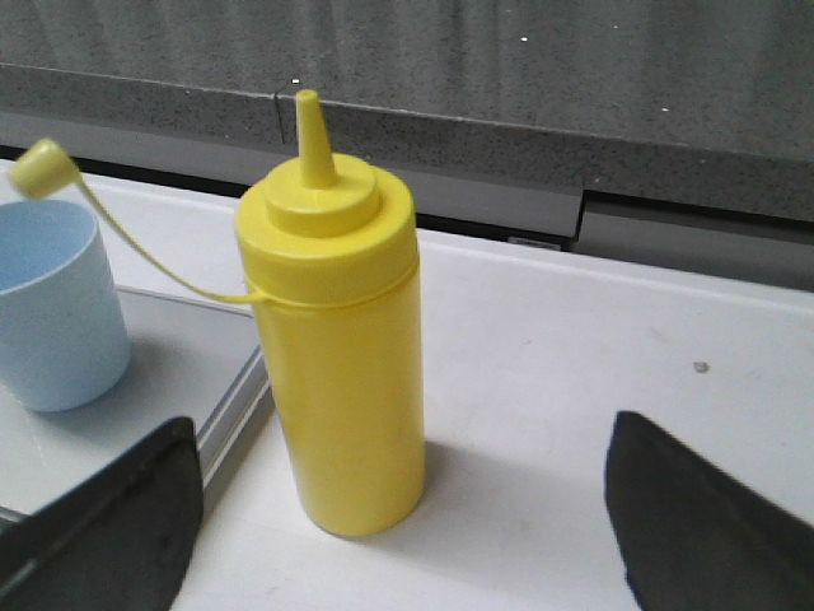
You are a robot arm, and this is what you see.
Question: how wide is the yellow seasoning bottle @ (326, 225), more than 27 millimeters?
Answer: Yes

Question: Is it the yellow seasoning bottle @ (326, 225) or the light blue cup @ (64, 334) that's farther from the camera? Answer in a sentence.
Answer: Out of the yellow seasoning bottle @ (326, 225) and the light blue cup @ (64, 334), the one further from the camera is the light blue cup.

